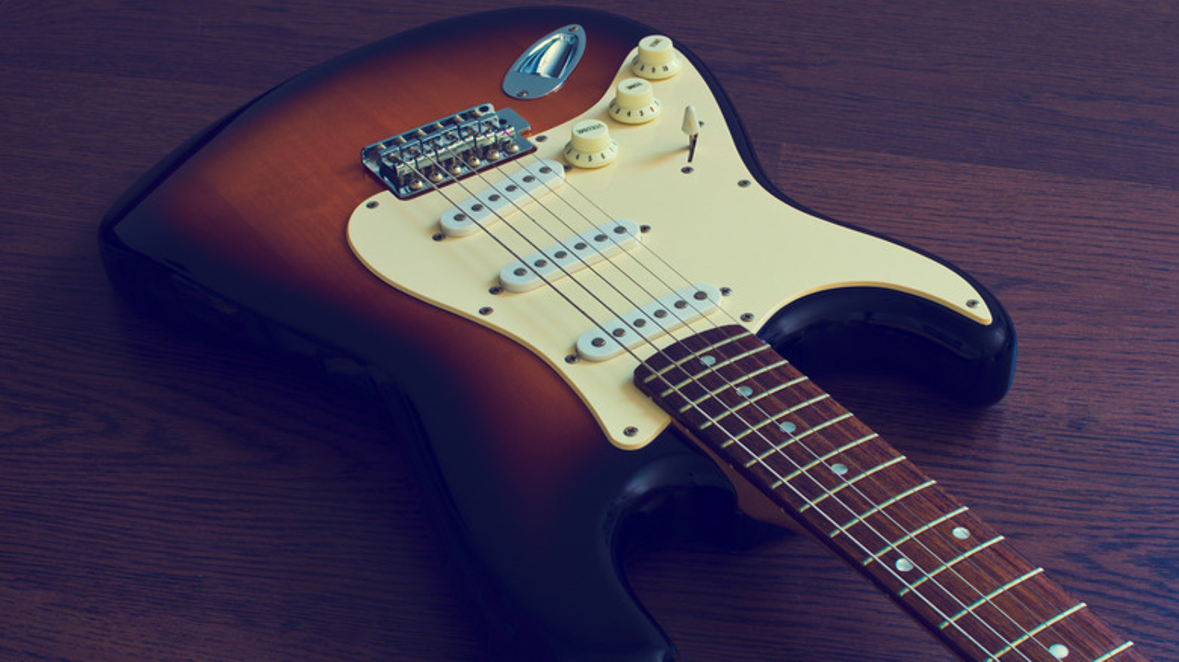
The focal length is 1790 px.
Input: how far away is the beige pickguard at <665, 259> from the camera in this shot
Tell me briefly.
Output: Seen from the camera, the beige pickguard at <665, 259> lies at a depth of 812 millimetres.
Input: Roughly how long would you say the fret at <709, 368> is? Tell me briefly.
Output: From one end to the other, the fret at <709, 368> is roughly 53 millimetres.
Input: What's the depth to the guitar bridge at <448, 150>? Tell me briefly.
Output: The distance from the camera to the guitar bridge at <448, 150> is 879 millimetres.
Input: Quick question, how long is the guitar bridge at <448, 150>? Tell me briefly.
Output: The physical length of the guitar bridge at <448, 150> comes to roughly 80 millimetres.
